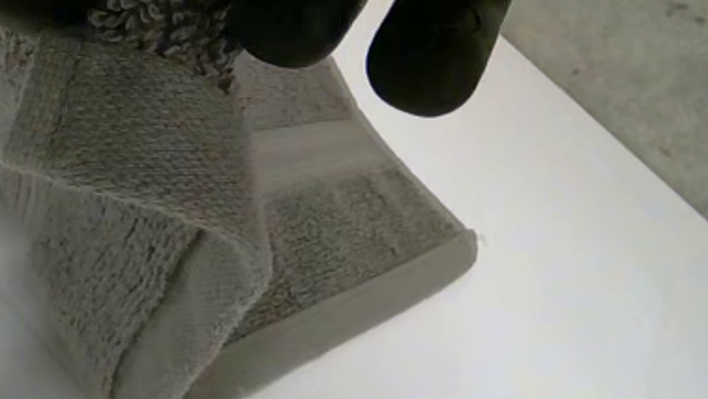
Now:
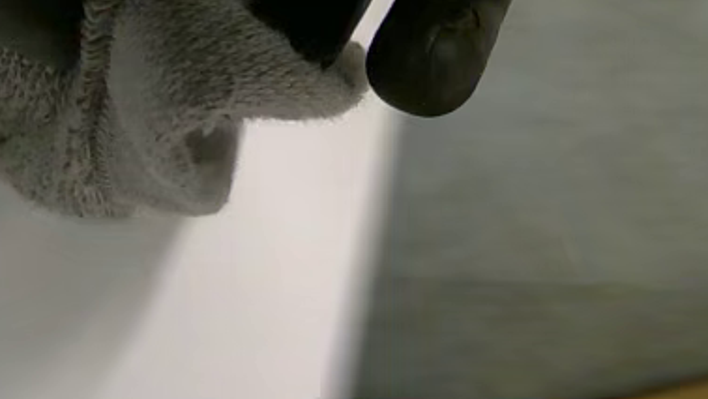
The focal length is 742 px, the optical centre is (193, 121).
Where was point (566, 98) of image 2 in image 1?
out of view
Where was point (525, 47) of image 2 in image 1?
out of view
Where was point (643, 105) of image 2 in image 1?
out of view
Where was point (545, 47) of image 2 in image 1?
out of view
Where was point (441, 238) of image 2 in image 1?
out of view
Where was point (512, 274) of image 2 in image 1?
out of view
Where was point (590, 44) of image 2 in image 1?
out of view
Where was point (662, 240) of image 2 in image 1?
out of view
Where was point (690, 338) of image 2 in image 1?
out of view
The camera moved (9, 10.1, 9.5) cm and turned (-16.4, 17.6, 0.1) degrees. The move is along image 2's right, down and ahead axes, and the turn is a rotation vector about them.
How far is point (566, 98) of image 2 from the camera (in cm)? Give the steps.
In image 1: out of view, so can't triangulate
Estimated depth ≈ 66.8 cm
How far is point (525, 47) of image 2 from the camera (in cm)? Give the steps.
In image 1: out of view, so can't triangulate
Estimated depth ≈ 64.6 cm
